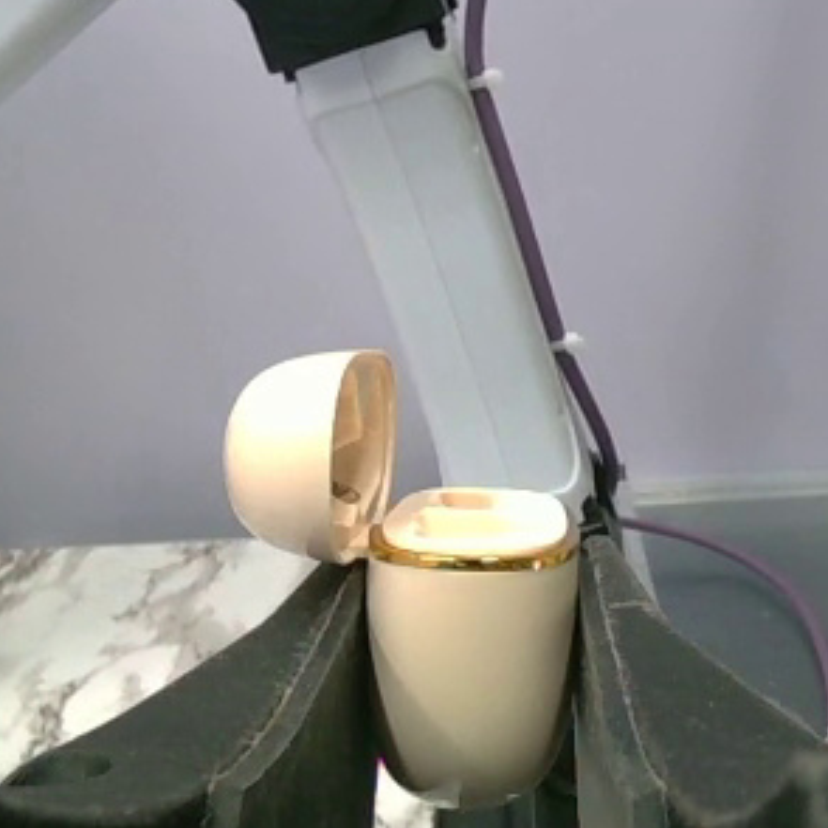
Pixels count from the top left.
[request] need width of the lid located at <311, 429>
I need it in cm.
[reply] 2.1
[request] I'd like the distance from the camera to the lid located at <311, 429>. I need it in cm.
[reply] 12.6
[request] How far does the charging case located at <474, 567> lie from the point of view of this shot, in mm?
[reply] 120
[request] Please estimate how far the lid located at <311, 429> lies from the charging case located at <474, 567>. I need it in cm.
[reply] 2.5
